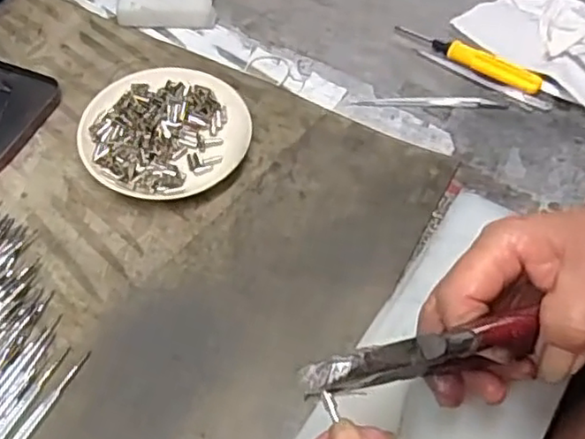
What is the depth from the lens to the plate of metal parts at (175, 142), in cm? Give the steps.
Edge pixels: (76, 133), (252, 133)
Actual span parallel to the image plane ≈ 12.7 cm
Span in pixels = 252 - 76 = 176 px
Focal length ≈ 640 px
Depth = focal length · actual span / span in pixels = 640 · 12.7 / 176 = 46.2 cm
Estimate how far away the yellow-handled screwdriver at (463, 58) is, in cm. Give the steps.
Edge pixels: (396, 26), (541, 88)
Actual span parallel to the image plane ≈ 12.1 cm
Span in pixels = √((541 - 396)² + (88 - 26)²) = 158 px
Depth = focal length · actual span / span in pixels = 640 · 12.1 / 158 = 49.0 cm
